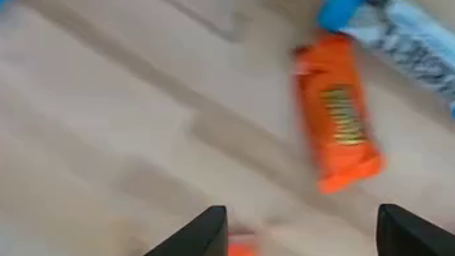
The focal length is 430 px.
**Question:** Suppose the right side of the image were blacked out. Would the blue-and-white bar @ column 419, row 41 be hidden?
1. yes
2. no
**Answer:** 1

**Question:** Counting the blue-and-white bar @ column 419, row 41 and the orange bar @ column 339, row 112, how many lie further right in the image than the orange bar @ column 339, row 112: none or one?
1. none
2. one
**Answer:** 2

